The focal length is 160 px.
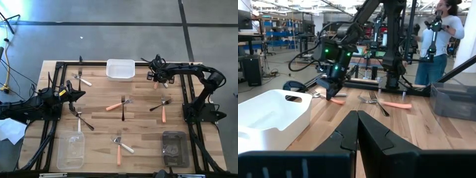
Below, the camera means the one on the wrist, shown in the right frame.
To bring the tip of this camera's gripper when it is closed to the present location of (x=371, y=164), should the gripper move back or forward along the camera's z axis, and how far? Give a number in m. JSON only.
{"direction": "back", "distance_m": 0.036}

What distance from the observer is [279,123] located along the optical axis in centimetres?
43.4

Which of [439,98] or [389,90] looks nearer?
[439,98]

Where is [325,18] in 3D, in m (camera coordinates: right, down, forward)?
(-0.909, -2.040, 4.552)

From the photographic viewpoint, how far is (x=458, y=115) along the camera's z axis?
1.779ft

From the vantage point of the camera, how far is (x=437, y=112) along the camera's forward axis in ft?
1.848

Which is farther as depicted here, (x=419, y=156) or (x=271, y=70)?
(x=271, y=70)

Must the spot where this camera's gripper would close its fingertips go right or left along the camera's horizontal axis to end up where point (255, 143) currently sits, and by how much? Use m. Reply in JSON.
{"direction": "left", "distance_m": 0.178}

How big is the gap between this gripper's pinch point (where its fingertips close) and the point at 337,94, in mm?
580

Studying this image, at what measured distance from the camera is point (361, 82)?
82.6cm

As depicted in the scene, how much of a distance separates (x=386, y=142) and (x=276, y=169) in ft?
0.140

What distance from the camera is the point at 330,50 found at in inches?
19.83

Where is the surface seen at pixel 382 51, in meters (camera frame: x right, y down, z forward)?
(0.286, -0.424, 1.834)

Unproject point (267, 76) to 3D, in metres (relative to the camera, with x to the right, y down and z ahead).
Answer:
(-2.149, -0.306, 3.698)

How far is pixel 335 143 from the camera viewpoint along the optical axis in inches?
2.43

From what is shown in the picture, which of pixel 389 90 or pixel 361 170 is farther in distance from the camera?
pixel 389 90

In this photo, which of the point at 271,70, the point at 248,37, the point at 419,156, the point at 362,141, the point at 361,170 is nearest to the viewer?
the point at 419,156

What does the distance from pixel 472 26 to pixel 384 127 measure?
4359mm

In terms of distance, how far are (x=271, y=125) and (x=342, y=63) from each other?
293 millimetres

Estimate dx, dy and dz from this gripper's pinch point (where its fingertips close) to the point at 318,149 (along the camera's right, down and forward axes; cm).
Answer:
(-1.4, 0.1, -5.5)

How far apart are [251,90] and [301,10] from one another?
2.751 m

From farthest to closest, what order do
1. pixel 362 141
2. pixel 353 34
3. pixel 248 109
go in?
1. pixel 353 34
2. pixel 248 109
3. pixel 362 141

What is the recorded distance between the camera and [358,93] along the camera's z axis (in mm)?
713

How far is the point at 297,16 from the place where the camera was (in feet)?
14.867

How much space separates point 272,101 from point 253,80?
3.400m

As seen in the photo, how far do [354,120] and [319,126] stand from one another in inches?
14.96

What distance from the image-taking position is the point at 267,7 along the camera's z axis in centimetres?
429.9
